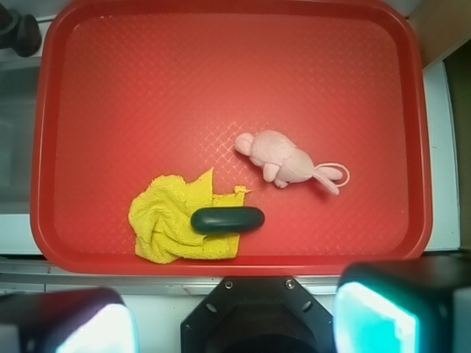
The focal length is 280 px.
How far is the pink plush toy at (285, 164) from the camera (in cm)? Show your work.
Physical size ≈ 11.0 cm
Opposite edges: (237, 136), (336, 195)
Apparent size = √((336 - 237)² + (195 - 136)²) = 115 px
Distance = focal length × physical size / apparent size = 280 × 11.0 / 115 = 26.8 cm
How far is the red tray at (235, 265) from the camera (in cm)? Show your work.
Physical size ≈ 41.1 cm
Opposite edges: (34, 138), (427, 138)
Apparent size = 427 - 34 = 393 px
Distance = focal length × physical size / apparent size = 280 × 41.1 / 393 = 29.3 cm
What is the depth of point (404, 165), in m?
0.295
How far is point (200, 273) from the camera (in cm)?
26.5
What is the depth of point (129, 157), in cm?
28.6
